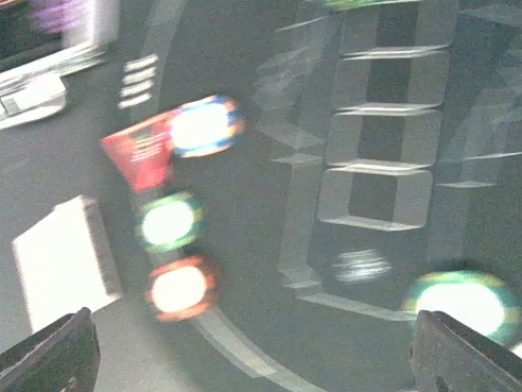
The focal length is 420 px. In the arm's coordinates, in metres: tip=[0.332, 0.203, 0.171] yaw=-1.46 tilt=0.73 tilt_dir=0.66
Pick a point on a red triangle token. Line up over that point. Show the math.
Red triangle token: at (143, 150)
Where the gripper would land: (373, 282)
Gap right in the picture ≈ -0.172 m
Gap up in the picture ≈ 0.098 m
Picture right, in the arm's axes = (cos(yaw), sin(yaw)) = (cos(-1.46), sin(-1.46)) = (0.111, -0.994)
Picture up, in the arm's axes = (-sin(yaw), cos(yaw)) = (0.994, 0.111)
Move = gap right · picture right + gap up · picture up = -0.172 · (0.111, -0.994) + 0.098 · (0.994, 0.111) = (0.078, 0.182) m
Goal = tip + move = (0.332, 0.203) + (0.078, 0.182) = (0.410, 0.385) m
Length of the move = √(0.078² + 0.182²) = 0.198 m
Already lined up (within 0.02 m)? 0.198 ≥ 0.02, so no
